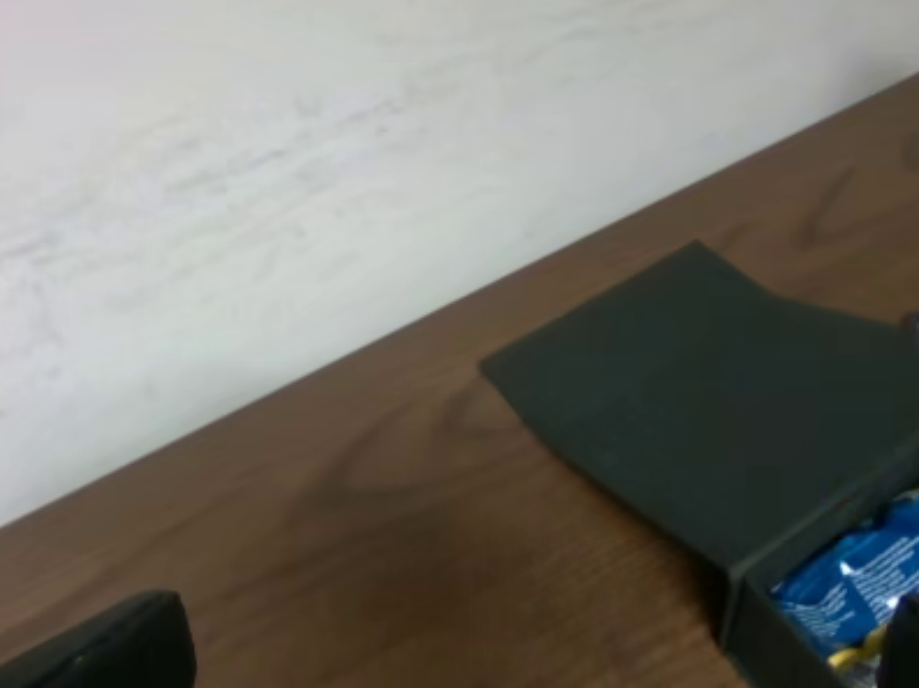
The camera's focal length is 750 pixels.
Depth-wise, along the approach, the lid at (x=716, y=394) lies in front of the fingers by 329 millimeters.
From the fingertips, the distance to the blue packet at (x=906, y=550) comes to 321 millimeters.
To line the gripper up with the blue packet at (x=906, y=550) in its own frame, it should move 180 millimeters right and 164 millimeters down.
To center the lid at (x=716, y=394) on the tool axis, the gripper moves 113 millimeters right and 144 millimeters down.
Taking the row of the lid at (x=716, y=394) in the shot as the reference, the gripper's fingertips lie below it.
